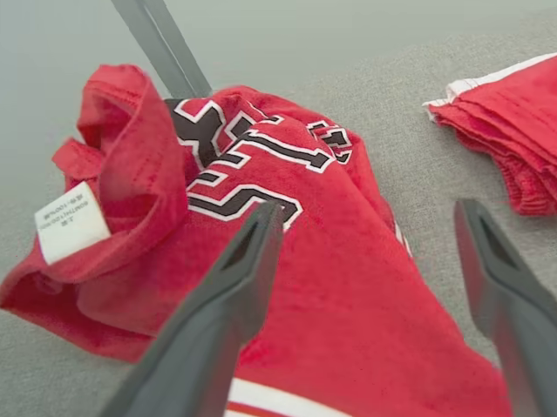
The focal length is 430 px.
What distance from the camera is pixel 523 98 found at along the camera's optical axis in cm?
21.8

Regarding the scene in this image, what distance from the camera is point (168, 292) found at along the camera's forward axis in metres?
0.209

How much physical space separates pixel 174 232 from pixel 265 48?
0.625 meters

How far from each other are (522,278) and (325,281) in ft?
0.365

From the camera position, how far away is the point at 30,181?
47.5cm

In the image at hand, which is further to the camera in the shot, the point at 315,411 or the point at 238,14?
the point at 238,14

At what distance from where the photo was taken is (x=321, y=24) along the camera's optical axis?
0.723 metres

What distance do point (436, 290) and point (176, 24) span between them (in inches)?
26.78

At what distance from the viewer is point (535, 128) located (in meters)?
0.198

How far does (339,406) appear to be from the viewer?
6.55 inches

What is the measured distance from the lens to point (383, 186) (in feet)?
0.910

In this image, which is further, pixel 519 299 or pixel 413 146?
pixel 413 146

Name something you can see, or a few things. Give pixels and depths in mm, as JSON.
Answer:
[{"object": "jersey", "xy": [353, 302], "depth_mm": 176}]

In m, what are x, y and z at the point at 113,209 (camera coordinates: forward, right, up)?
(0.201, -0.071, 0.000)

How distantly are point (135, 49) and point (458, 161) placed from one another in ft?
2.199

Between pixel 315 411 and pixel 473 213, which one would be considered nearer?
pixel 473 213

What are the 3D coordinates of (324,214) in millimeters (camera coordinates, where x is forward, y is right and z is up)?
(194, 21, -3)

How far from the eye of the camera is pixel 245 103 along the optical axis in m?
0.254
